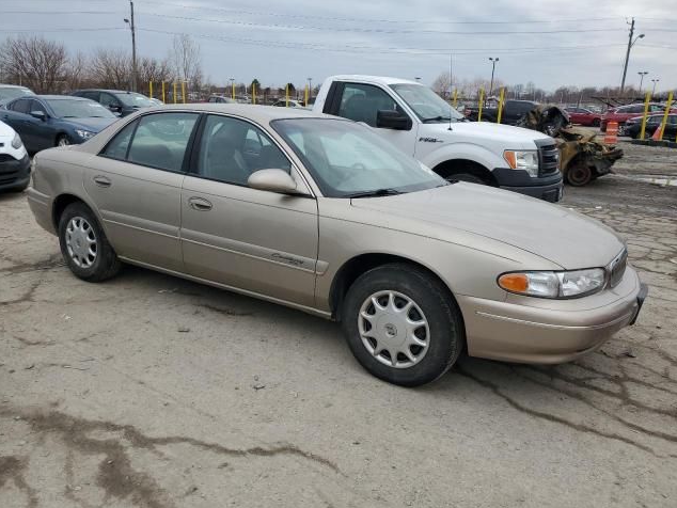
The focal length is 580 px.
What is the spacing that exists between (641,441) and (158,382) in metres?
2.57

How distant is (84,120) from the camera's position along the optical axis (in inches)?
473

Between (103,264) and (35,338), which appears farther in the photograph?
(103,264)

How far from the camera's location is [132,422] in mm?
2889

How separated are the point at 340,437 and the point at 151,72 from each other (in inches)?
1741

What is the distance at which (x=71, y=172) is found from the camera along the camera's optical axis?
4.71 metres

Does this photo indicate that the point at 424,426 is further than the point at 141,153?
No

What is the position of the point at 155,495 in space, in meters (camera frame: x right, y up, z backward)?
(-0.75, -0.99, -2.38)

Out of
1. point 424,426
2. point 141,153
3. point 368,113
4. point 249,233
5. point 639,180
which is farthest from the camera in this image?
point 639,180

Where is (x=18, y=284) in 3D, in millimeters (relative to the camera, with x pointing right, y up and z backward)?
(-2673, -254, -4835)

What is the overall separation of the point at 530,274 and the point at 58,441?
2.42 m

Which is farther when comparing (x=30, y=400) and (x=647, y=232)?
(x=647, y=232)

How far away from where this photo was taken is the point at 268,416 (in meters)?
2.99

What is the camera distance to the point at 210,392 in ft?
10.5

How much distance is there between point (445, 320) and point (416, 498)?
975mm

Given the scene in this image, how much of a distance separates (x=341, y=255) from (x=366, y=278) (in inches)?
8.1

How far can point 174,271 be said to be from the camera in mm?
4322

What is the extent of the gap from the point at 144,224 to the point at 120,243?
40 centimetres

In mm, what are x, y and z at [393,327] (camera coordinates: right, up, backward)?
(309, -411, -3256)

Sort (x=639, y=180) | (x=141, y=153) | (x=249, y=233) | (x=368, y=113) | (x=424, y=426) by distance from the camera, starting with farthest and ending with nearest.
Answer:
(x=639, y=180) → (x=368, y=113) → (x=141, y=153) → (x=249, y=233) → (x=424, y=426)

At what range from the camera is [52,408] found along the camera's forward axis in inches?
118

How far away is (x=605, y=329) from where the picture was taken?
9.88 feet

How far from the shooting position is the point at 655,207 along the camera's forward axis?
31.0 ft
